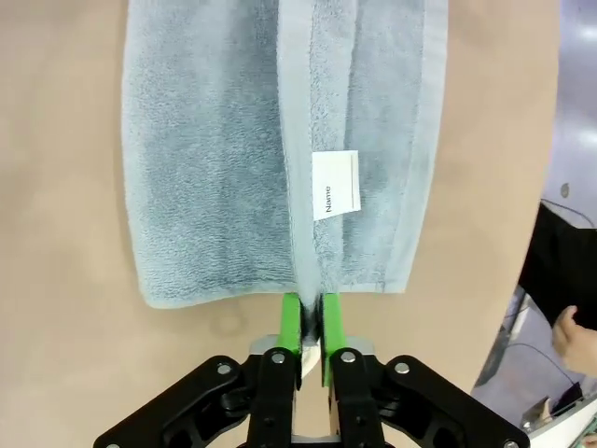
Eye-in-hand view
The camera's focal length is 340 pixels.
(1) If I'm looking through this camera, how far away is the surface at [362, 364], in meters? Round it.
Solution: 0.10 meters.
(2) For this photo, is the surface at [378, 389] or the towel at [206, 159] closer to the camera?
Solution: The surface at [378, 389].
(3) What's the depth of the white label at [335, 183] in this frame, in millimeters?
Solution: 171 millimeters.
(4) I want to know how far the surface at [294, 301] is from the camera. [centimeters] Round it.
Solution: 14 centimeters.
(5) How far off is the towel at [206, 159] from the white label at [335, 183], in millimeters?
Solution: 69 millimeters.
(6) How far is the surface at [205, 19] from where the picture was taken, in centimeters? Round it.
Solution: 15 centimeters.
